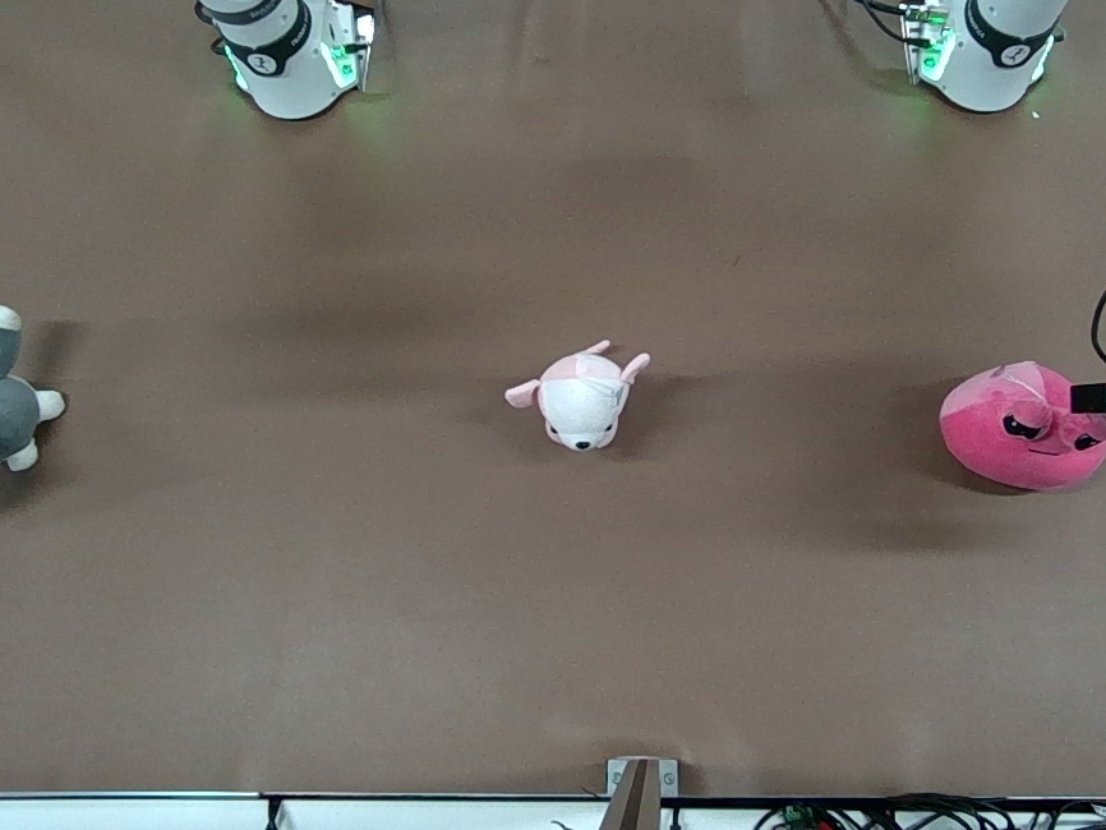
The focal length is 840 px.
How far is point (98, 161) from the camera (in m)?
1.275
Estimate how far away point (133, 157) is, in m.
1.275
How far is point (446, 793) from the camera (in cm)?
96.7
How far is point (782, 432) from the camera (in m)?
1.106
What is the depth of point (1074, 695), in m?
0.988
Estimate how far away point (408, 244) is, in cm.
121.7
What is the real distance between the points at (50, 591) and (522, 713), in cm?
61.4
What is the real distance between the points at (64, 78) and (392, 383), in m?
0.770
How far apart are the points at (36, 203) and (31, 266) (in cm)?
11.1
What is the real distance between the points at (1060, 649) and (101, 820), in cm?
113.5
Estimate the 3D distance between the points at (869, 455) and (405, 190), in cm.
75.9
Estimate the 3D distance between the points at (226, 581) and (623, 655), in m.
0.506
